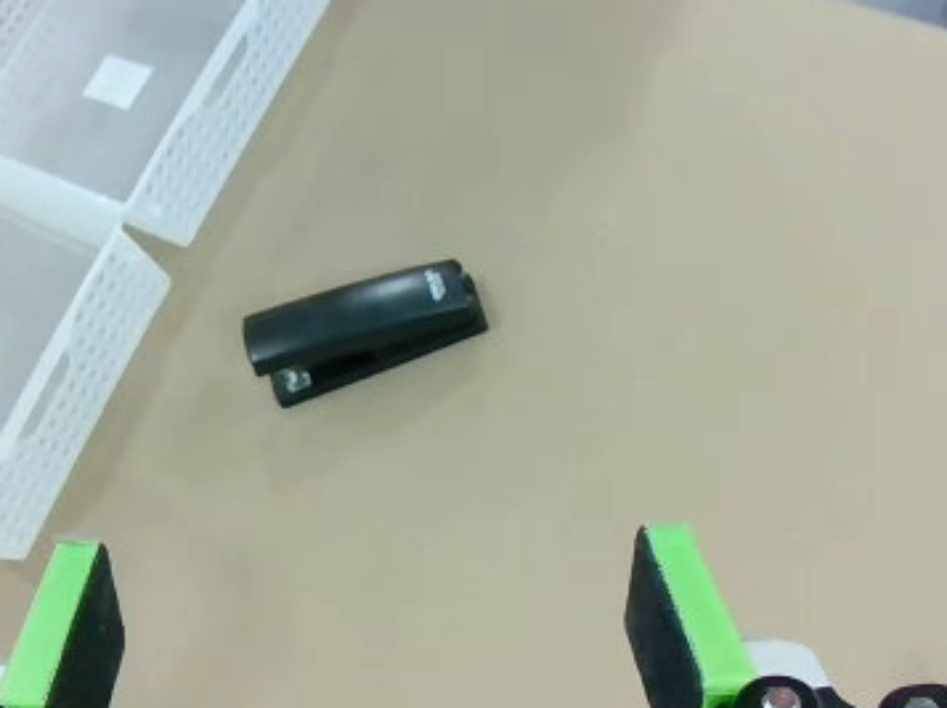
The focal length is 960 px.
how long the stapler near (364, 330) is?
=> Approx. 116 millimeters
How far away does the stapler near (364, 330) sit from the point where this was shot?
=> Approx. 463 millimeters
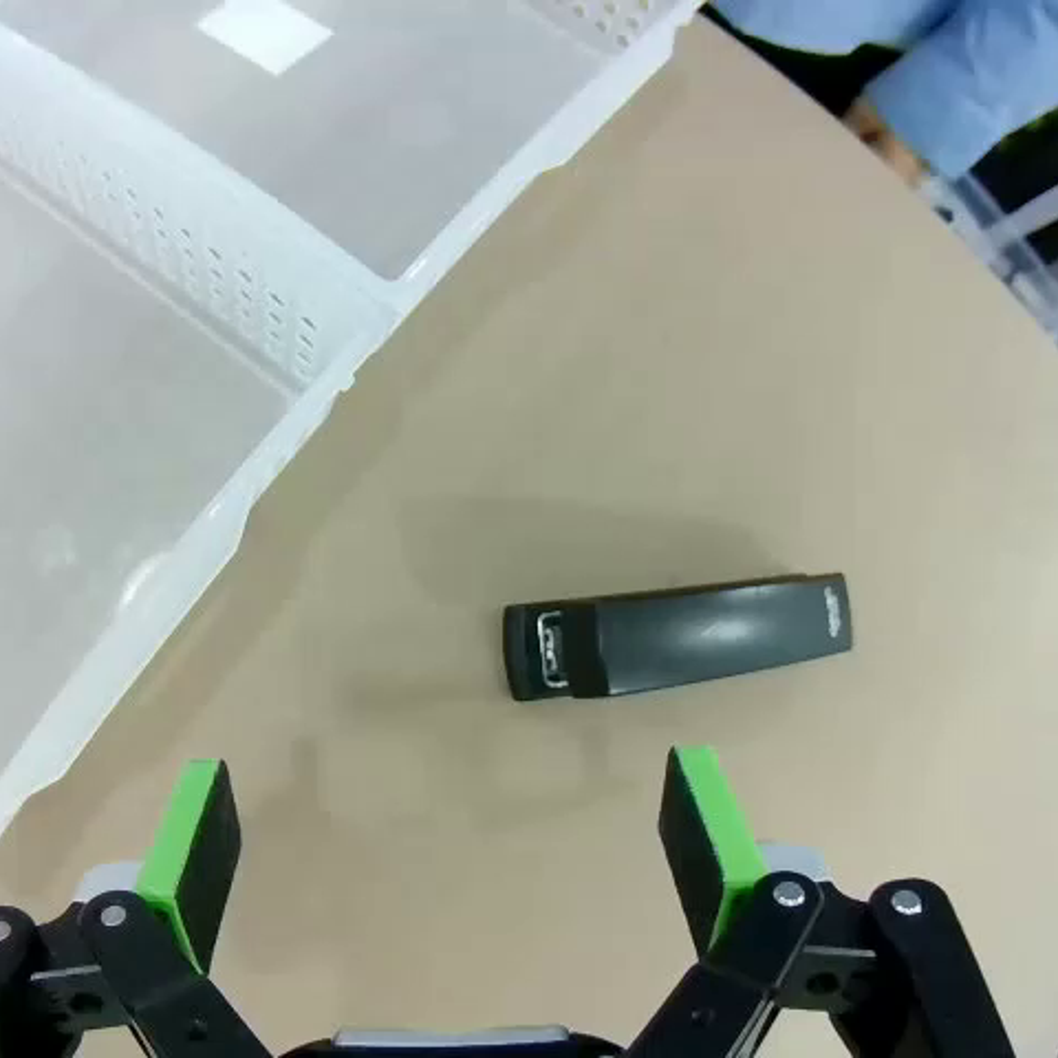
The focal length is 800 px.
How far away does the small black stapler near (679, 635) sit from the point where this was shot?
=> Approx. 221 millimeters
